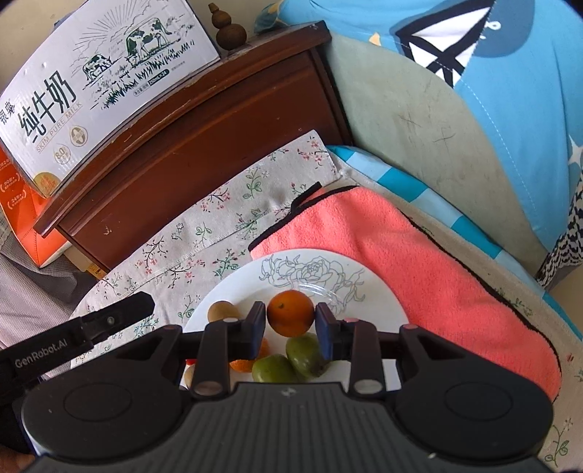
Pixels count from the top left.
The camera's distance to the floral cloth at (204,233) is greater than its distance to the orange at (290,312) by 209 mm.
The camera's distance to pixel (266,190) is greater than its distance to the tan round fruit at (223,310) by 125 mm.
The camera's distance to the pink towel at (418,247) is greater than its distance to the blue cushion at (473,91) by 58 mm.
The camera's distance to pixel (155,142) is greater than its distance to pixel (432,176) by 40 mm.
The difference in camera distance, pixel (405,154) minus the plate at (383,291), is 102 mm.
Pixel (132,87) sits 274 mm from the camera.
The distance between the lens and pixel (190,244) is 345 mm.
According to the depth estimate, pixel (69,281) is 477 mm from the camera.
